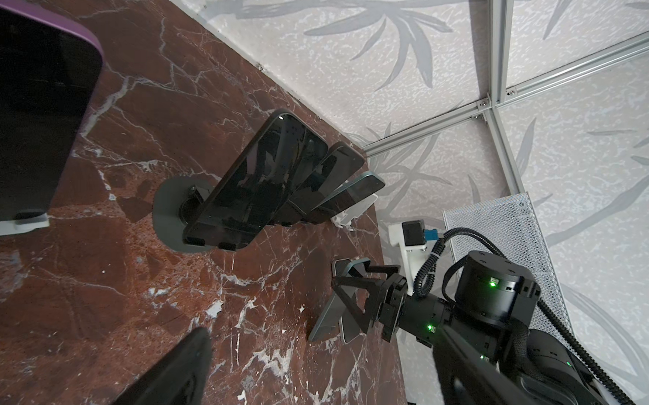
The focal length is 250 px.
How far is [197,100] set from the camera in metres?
0.324

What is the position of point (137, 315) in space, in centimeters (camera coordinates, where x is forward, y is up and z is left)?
(22.3, -9.5, 16.9)

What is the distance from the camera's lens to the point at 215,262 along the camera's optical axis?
297mm

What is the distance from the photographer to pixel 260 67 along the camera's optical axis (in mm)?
478

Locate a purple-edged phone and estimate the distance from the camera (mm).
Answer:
[26,113], 115 mm

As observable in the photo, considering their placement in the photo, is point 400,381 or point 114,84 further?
point 400,381

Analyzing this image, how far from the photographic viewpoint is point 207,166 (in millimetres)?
316

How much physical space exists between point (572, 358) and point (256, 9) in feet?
1.954

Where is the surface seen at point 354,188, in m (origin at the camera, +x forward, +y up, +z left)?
(0.382, 0.021, -0.046)

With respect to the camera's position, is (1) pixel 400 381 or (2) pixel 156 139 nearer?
(2) pixel 156 139

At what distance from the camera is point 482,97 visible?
2.282 feet

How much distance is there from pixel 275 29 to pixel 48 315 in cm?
45.0

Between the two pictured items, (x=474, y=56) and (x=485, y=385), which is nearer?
(x=485, y=385)

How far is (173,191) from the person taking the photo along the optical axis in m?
0.273

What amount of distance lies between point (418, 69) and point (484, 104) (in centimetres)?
25.8

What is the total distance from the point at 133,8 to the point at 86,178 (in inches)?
7.85

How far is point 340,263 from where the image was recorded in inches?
20.48

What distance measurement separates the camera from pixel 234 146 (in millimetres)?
362
